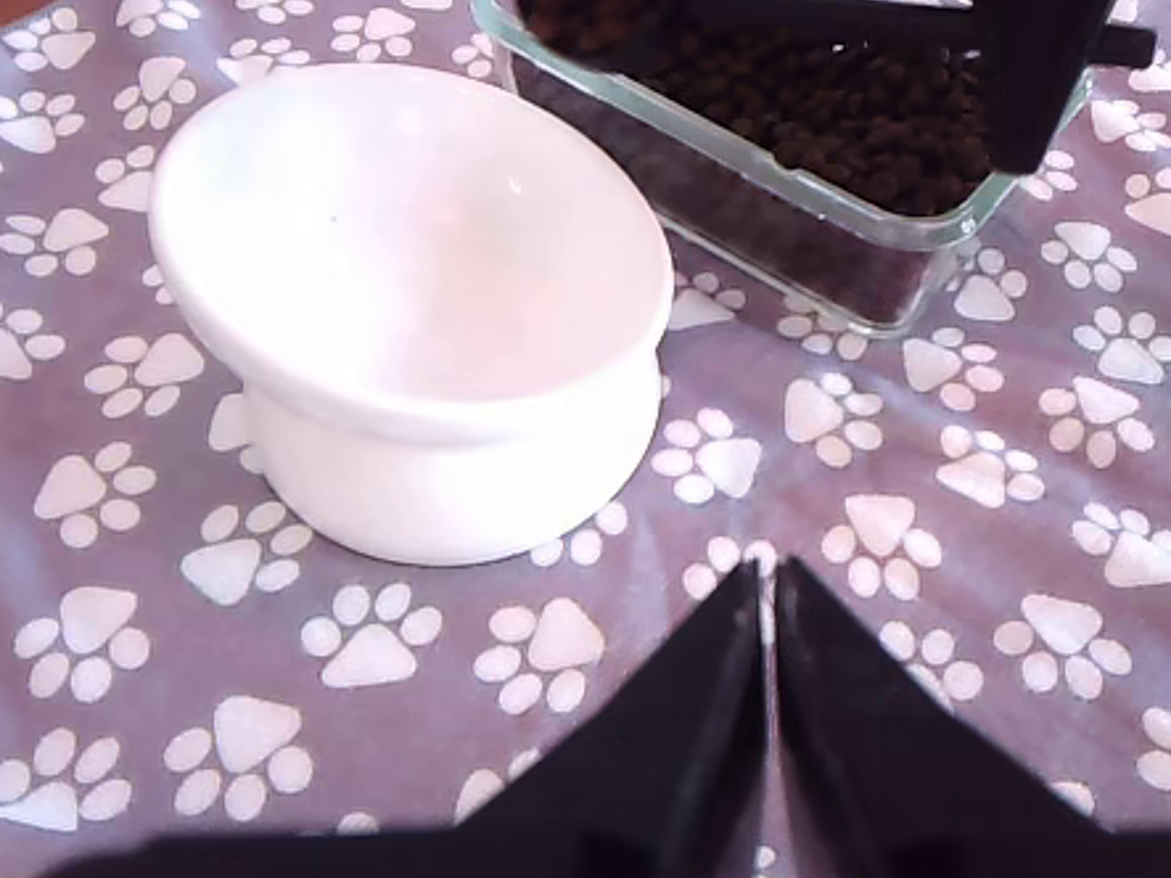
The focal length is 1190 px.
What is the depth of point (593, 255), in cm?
33.9
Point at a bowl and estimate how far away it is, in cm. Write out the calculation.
Location: (429, 281)
Edges: (317, 67), (556, 533)
Apparent size = sqrt((556 - 317)**2 + (533 - 67)**2) = 524 px
True size ~ 14.6 cm
Depth = focal length * true size / apparent size = 1190 * 14.6 / 524 = 33.2 cm
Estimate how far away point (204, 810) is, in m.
0.285
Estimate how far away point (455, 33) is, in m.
0.473
